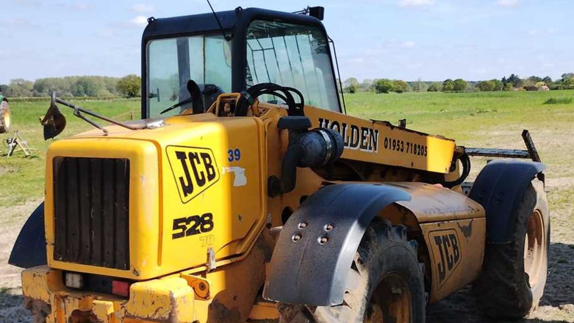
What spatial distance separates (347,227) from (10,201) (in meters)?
10.7

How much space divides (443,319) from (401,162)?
1.53 meters

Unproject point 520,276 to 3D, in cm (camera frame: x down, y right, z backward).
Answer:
(96, 196, -631)

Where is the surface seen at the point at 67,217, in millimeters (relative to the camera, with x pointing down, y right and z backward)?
(324, -1258, -4384)

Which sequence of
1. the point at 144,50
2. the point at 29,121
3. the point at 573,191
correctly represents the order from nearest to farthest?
the point at 144,50, the point at 573,191, the point at 29,121

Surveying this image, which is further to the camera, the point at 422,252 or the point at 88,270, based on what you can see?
the point at 422,252

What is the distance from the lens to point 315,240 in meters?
4.22

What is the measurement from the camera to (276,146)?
16.1 ft

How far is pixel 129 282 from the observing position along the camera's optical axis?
4174mm

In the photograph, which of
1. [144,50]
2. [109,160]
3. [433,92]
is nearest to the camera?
[109,160]

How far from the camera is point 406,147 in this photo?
6382 millimetres

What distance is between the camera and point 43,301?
445cm

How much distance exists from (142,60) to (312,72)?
1.41 metres

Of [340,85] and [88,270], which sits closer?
[88,270]

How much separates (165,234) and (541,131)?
2172 cm

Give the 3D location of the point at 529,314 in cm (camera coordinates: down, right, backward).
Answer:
(135, 215, -665)

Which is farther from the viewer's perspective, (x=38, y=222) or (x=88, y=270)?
(x=38, y=222)

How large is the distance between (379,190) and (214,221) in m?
1.07

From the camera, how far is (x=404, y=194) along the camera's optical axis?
4.86 metres

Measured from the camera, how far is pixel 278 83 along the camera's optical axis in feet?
19.3

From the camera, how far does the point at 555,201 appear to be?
39.7ft

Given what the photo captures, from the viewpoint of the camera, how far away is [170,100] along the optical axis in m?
6.13

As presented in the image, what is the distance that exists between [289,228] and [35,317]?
1750 millimetres
